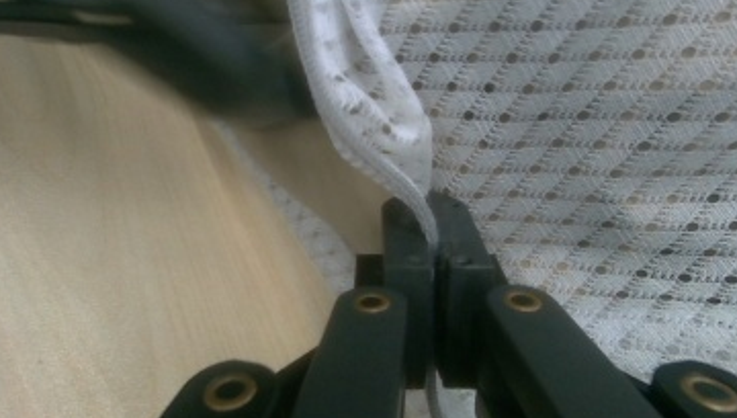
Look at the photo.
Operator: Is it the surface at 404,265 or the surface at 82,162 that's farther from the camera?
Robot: surface at 82,162
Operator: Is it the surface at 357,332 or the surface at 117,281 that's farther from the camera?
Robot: surface at 117,281
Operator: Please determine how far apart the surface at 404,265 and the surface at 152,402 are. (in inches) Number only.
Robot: 3.5
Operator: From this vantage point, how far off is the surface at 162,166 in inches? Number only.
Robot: 5.4
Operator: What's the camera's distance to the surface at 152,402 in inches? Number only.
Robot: 4.8
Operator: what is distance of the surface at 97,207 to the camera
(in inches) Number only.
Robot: 5.3
